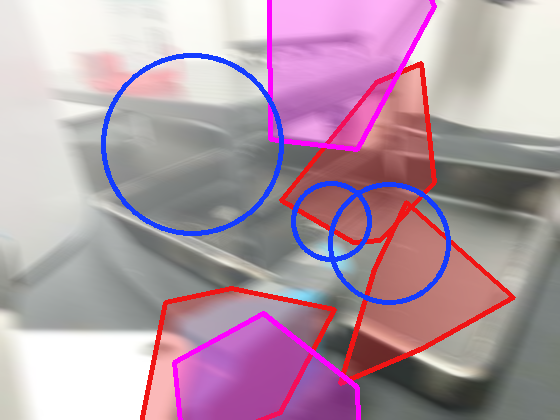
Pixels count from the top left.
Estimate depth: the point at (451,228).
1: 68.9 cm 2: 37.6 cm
2
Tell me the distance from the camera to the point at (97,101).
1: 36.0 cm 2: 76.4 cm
1
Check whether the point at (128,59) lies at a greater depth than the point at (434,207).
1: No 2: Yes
1
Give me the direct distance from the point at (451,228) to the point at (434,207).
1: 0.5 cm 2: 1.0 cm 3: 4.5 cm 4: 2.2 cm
3
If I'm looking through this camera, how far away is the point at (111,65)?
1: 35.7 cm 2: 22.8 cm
1
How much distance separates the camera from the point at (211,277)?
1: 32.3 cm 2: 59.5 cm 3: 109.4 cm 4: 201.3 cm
1
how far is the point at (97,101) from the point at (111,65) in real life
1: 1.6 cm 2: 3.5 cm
2
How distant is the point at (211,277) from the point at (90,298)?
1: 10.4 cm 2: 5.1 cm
1
